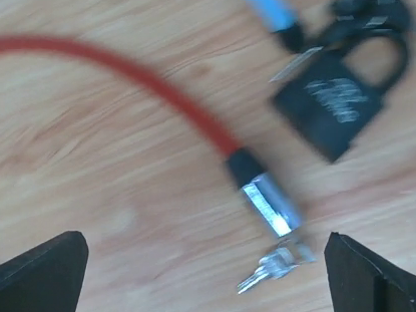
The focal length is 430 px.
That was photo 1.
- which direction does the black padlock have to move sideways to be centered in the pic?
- Left
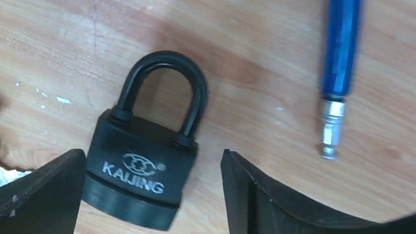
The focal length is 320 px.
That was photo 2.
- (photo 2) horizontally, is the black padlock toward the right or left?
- Left
